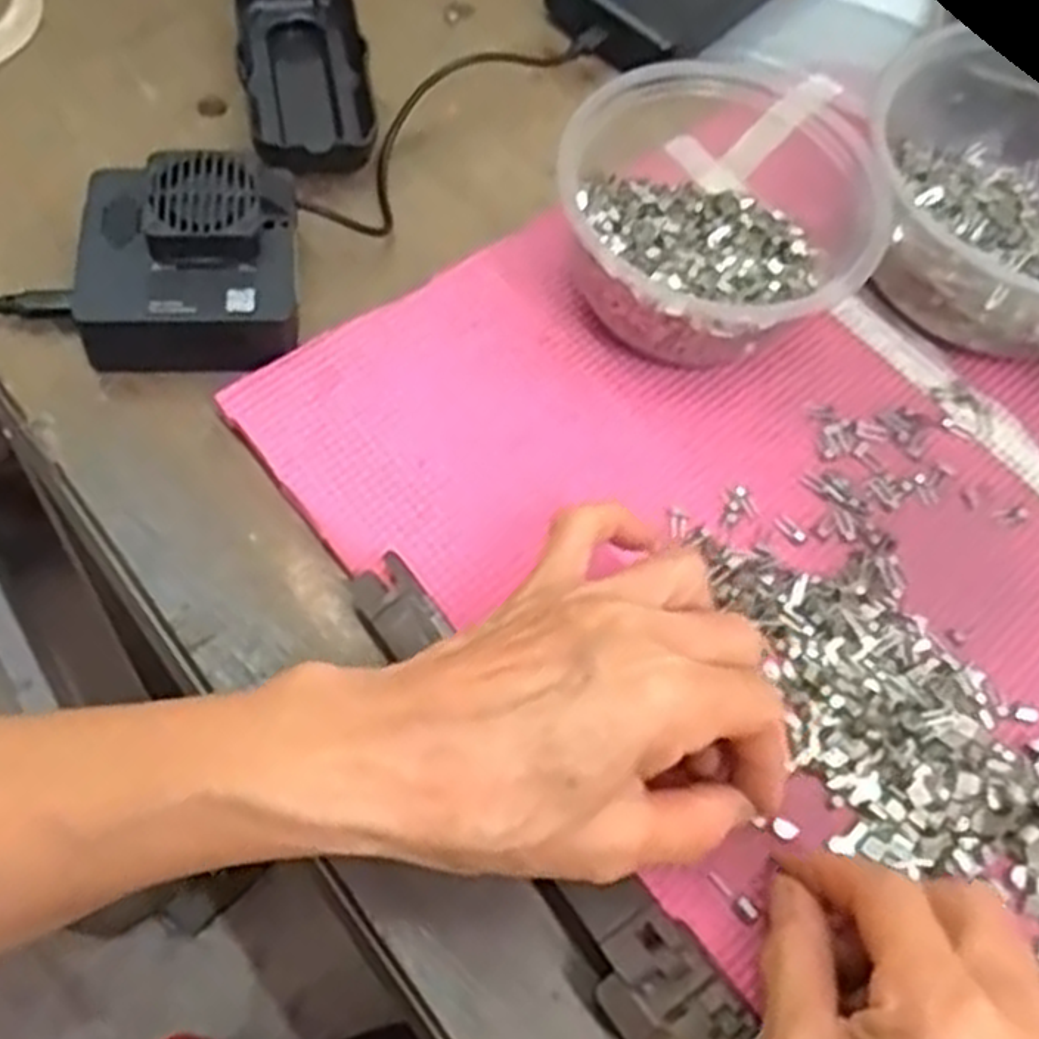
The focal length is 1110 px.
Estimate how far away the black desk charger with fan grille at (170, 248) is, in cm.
41.1
